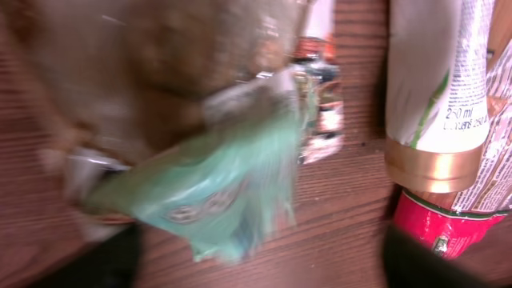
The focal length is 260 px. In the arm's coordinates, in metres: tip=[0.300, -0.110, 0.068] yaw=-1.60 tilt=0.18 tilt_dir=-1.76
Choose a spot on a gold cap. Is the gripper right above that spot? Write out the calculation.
Gold cap: at (433, 172)
Going straight down, the gripper lands at: (233, 141)
Error right in the image ≈ 0.101 m
Error up in the image ≈ -0.002 m
Image right, in the arm's axes = (cos(yaw), sin(yaw)) = (cos(-1.60), sin(-1.60)) = (-0.029, -1.000)
Image up, in the arm's axes = (-sin(yaw), cos(yaw)) = (1.000, -0.029)
Move = error right * image right + error up * image up = 0.101 * (-0.029, -1.000) + (-0.002) * (1.000, -0.029) = (-0.005, -0.101) m
New position = tip + move = (0.300, -0.110) + (-0.005, -0.101) = (0.295, -0.211) m
Distance to move = sqrt((-0.005)^2 + (-0.101)^2) = 0.101 m
Lined up (within 0.02 m)? 0.101 >= 0.02, so no
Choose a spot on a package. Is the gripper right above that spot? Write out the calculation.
Package: at (446, 219)
Going straight down, the gripper lands at: (233, 141)
Error right in the image ≈ 0.143 m
Error up in the image ≈ -0.054 m
Image right, in the arm's axes = (cos(yaw), sin(yaw)) = (cos(-1.60), sin(-1.60)) = (-0.029, -1.000)
Image up, in the arm's axes = (-sin(yaw), cos(yaw)) = (1.000, -0.029)
Move = error right * image right + error up * image up = 0.143 * (-0.029, -1.000) + (-0.054) * (1.000, -0.029) = (-0.058, -0.141) m
New position = tip + move = (0.300, -0.110) + (-0.058, -0.141) = (0.242, -0.251) m
Distance to move = sqrt((-0.058)^2 + (-0.141)^2) = 0.152 m
Lined up (within 0.02 m)? 0.152 >= 0.02, so no
